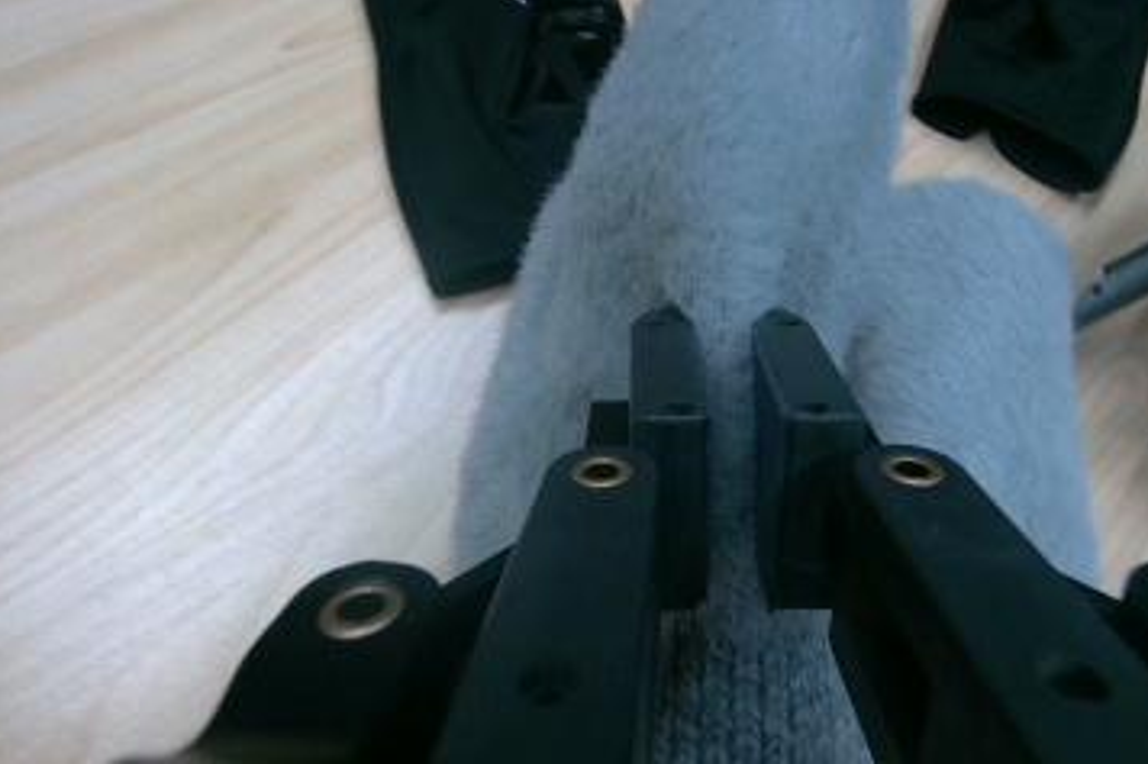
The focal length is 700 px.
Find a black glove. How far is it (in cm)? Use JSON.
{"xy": [1036, 66], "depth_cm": 29.3}
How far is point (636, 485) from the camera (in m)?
0.07
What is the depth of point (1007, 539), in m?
0.06
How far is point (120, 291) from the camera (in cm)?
20.9
